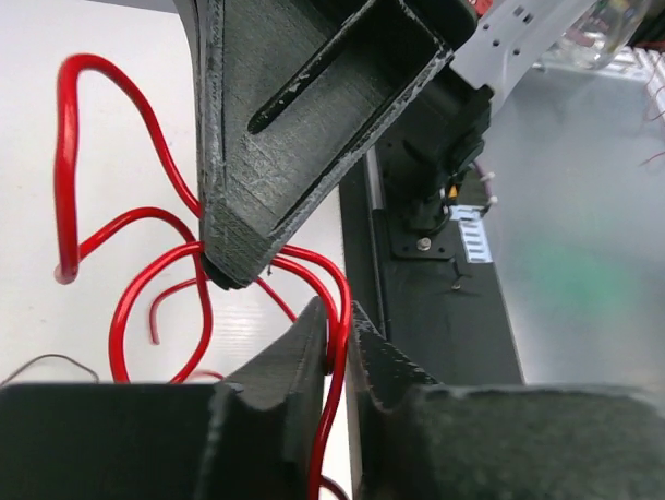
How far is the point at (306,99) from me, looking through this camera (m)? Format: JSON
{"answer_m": 0.111}

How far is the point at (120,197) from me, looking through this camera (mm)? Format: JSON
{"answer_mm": 416}

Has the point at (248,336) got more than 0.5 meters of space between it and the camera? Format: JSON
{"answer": false}

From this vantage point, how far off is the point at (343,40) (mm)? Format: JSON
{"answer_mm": 114}

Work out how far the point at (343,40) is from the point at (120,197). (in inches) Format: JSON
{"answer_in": 14.4}

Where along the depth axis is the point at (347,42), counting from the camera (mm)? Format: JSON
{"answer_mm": 114}

